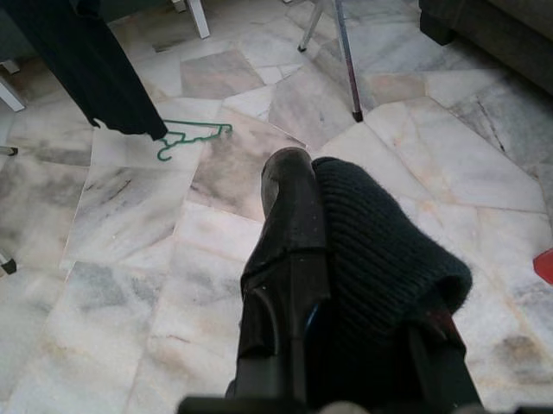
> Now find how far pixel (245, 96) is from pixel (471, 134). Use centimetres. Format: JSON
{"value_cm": 71.7}
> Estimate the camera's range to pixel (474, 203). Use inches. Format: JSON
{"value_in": 36.0}
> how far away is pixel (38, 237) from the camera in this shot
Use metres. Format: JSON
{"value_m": 0.974}
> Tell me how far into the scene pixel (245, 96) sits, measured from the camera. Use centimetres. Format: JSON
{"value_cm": 119.9}
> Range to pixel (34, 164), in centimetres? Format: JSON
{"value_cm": 111.6}
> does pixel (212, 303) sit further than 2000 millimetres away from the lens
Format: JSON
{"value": false}
